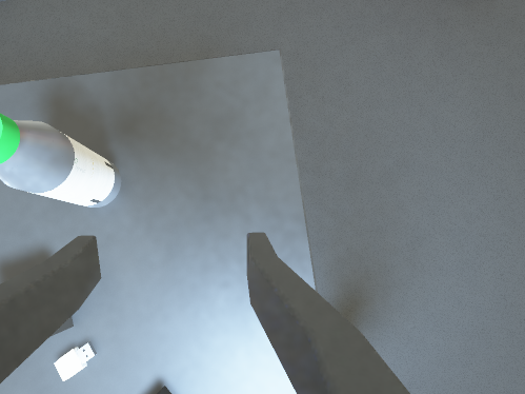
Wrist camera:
The plug at [75, 360] lies to the gripper's left.
The bottle at [34, 157] lies to the gripper's left.
Pixel [166, 369] lies to the gripper's left.
Pixel [251, 360] lies to the gripper's right.
Seen from the wrist camera, the bottle at [34, 157] sits off the gripper axis vertically, at 3.1 centimeters up.
Only counting the approach direction, the plug at [75, 360] is forward of the fingertip plane by 9.7 centimeters.
